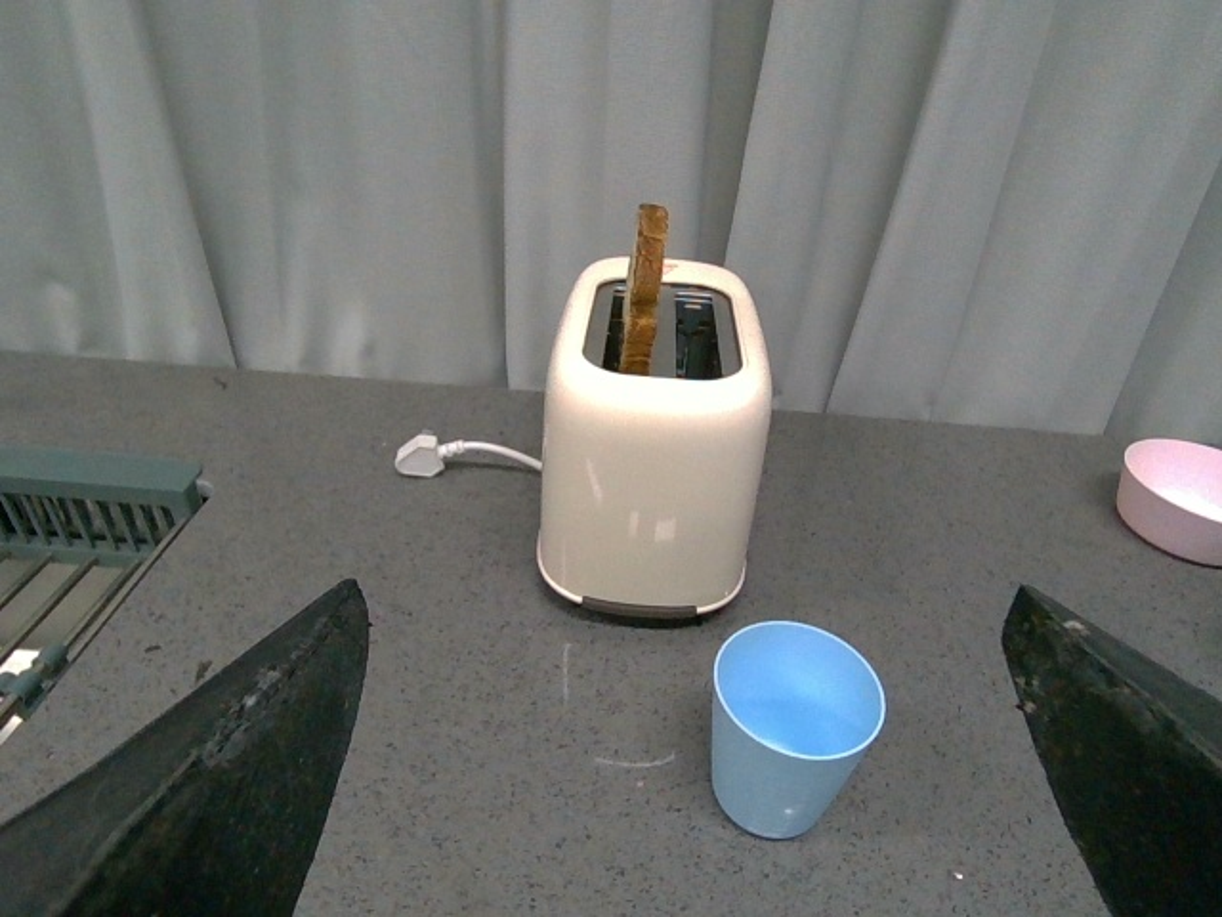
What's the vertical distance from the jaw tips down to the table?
The tips are 28.0cm up.
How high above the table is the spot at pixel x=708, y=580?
Its height is 4.2cm.
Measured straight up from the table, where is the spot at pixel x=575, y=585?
It's 3.3cm up.
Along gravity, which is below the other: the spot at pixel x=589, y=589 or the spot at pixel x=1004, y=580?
It's the spot at pixel x=1004, y=580.
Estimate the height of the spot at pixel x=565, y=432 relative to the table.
It's 13.5cm up.
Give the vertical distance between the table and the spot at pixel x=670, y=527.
It's 8.5cm up.
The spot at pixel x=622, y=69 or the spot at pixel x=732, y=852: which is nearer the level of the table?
It's the spot at pixel x=732, y=852.
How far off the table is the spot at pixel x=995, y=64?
Its height is 30.7cm.
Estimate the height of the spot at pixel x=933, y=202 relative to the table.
It's 20.6cm up.
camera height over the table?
It's 35.2cm up.
